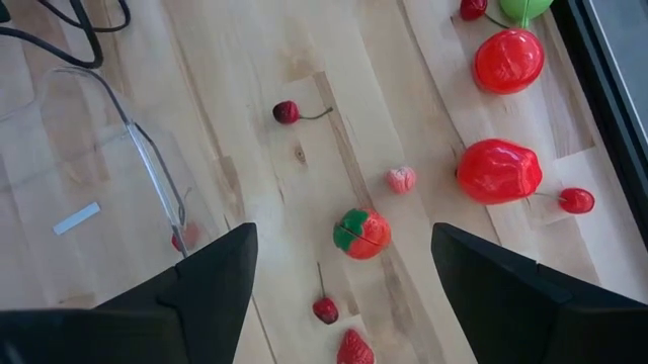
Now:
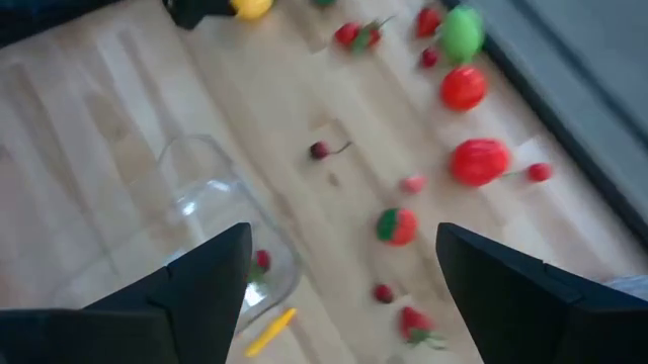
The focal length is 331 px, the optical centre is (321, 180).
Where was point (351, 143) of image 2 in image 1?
[333, 109]
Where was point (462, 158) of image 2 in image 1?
[475, 162]
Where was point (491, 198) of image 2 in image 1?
[499, 224]
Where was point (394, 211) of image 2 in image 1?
[362, 214]
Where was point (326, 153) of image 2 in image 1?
[296, 117]
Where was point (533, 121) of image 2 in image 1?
[590, 128]
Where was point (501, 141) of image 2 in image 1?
[537, 148]
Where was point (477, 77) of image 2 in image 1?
[531, 50]
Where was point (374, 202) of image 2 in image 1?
[345, 194]
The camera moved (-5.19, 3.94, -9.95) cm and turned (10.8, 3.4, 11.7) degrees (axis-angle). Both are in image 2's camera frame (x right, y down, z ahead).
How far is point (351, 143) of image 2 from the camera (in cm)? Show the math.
Match in image 1: (333, 109)
Lens distortion: small
With the camera's turn undone = (333, 109) rotated by (-10.8, -3.4, -11.7) degrees = (305, 173)
Parallax in x = 305 - 351 = -46 px
Pixels from centre = 305 - 321 = -16 px
Depth = (focal length × move right - pixels from centre × move ahead) / parallax = (331 × (-5.19) - (-16) × (-9.95)) / (-46) = (-1717.89 - 159.2) / (-46) = -1877.09 / (-46) = 40.8 cm
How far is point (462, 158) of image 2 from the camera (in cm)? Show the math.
Match in image 1: (475, 162)
Lens distortion: small
With the camera's turn undone = (475, 162) rotated by (-10.8, -3.4, -11.7) degrees = (451, 196)
Parallax in y = 196 - 158 = 38 px
Pixels from centre = 196 - 180 = 16 px
Depth = (focal length × move down - pixels from centre × move ahead) / parallax = (331 × 3.94 - 16 × (-9.95)) / 38 = (1304.14 - (-159.2)) / 38 = 1463.34 / 38 = 38.5 cm
